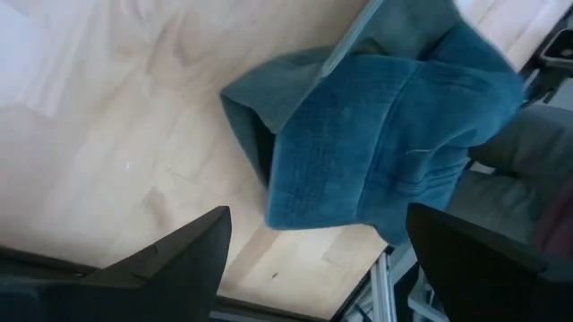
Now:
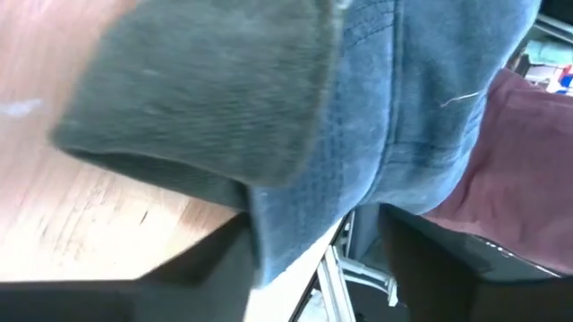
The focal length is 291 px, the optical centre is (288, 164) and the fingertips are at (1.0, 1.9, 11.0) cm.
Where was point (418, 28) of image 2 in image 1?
[405, 107]
